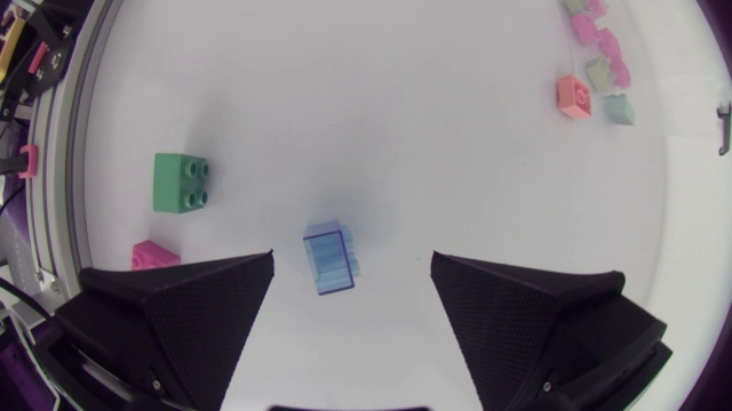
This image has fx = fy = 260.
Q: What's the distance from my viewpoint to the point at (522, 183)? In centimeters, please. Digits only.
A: 16.9
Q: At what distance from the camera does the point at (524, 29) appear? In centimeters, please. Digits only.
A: 16.4
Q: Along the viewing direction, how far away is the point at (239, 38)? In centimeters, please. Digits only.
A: 13.9
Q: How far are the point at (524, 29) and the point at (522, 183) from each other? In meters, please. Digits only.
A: 0.144
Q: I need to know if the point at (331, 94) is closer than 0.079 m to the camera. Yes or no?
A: no
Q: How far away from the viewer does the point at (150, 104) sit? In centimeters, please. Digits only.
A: 13.4
